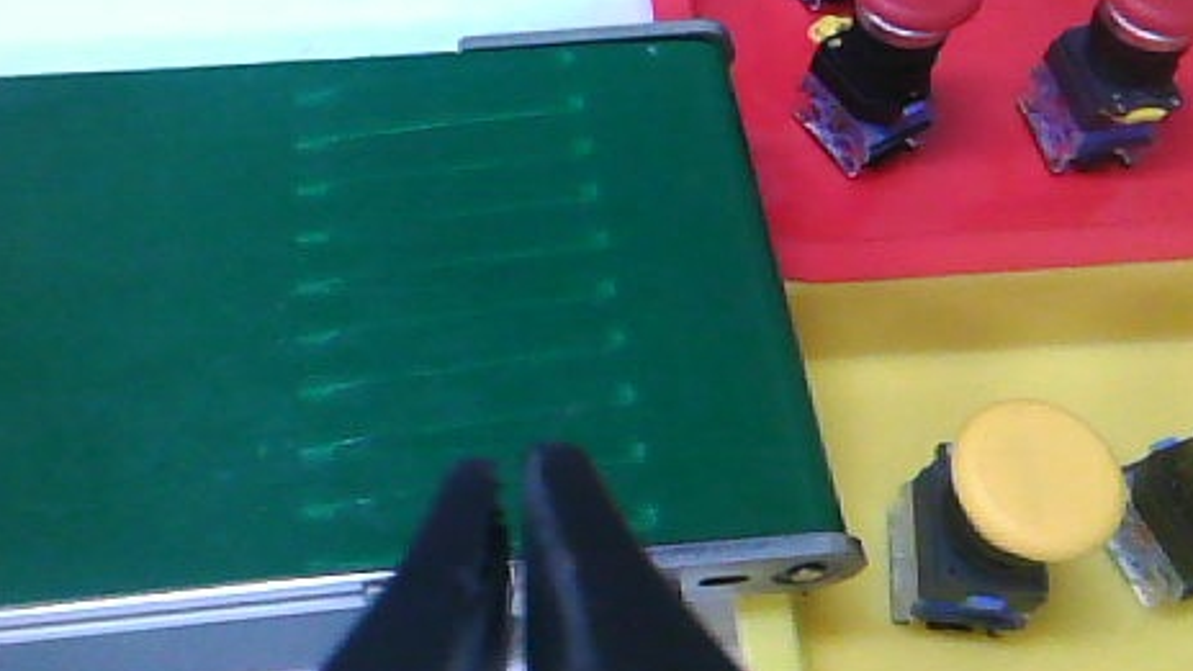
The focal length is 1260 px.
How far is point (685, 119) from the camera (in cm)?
35.0
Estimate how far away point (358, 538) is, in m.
0.284
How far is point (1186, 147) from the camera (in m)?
0.429
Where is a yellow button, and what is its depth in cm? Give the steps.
Position in the image: (1037, 479)
Edges: (966, 515), (1104, 446)
Span in the image = sqrt((1104 - 966)^2 + (515 - 446)^2) = 154 px
Actual span: about 3.7 cm
Depth = focal length * actual span / span in the image = 1260 * 3.7 / 154 = 30.3 cm
